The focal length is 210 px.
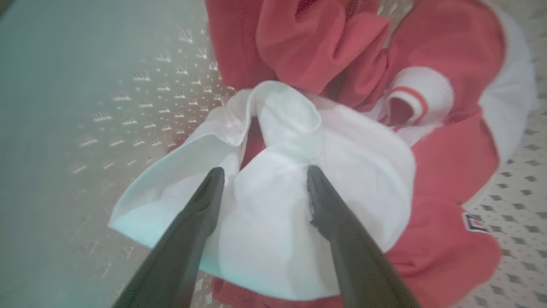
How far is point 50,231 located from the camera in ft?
0.696

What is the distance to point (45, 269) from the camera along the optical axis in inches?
8.53

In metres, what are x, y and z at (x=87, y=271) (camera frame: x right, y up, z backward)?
(-0.196, -0.133, -0.212)

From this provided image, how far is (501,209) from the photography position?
0.451ft

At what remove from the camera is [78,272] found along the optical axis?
0.703 feet

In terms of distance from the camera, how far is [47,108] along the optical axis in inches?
7.72

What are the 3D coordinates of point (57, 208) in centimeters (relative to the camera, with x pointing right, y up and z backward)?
(-21.9, -6.4, -20.4)

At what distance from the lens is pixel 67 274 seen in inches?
8.49

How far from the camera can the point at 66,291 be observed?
219 mm

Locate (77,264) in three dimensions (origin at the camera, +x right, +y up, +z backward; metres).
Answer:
(-0.207, -0.126, -0.212)

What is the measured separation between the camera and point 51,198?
0.208 meters

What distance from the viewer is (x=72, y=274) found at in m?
0.215
